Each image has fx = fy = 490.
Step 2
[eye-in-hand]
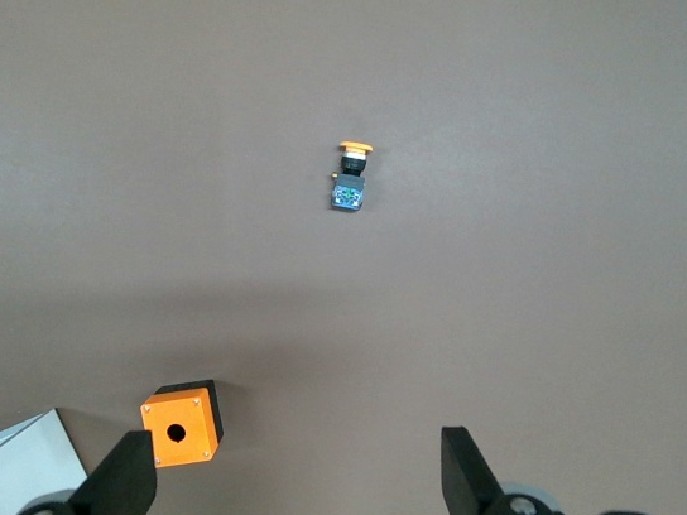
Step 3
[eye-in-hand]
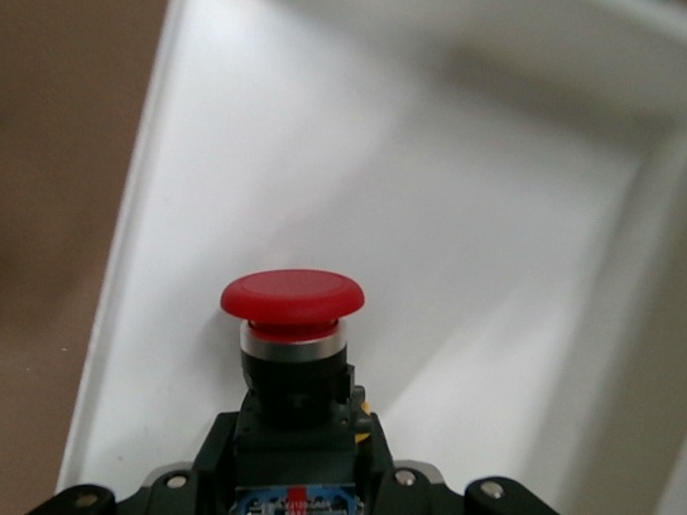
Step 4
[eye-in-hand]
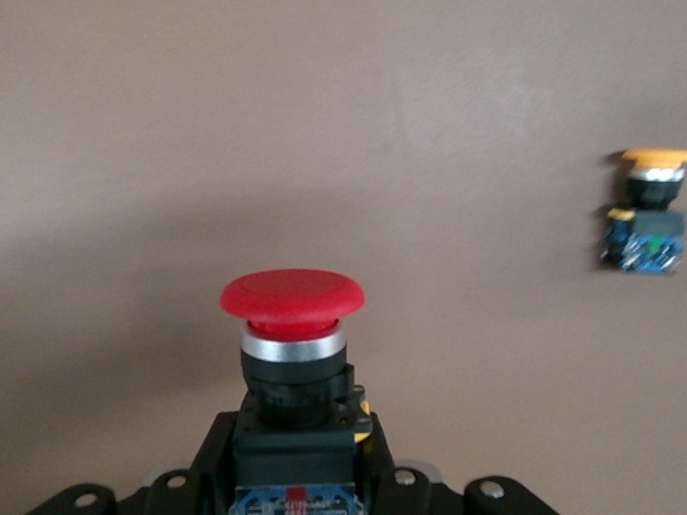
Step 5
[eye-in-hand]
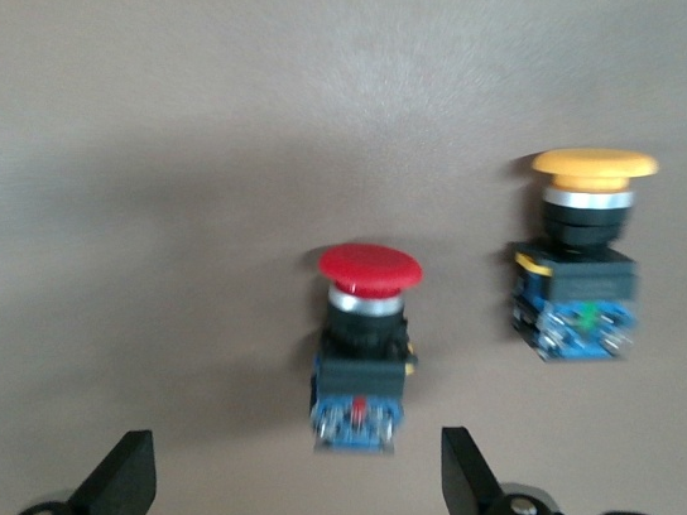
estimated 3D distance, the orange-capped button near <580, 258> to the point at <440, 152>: 2.6 inches
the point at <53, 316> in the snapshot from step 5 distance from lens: 7.7 inches
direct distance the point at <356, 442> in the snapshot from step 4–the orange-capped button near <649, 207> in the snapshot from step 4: 10.5 inches
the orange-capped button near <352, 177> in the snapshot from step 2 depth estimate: 22.3 inches
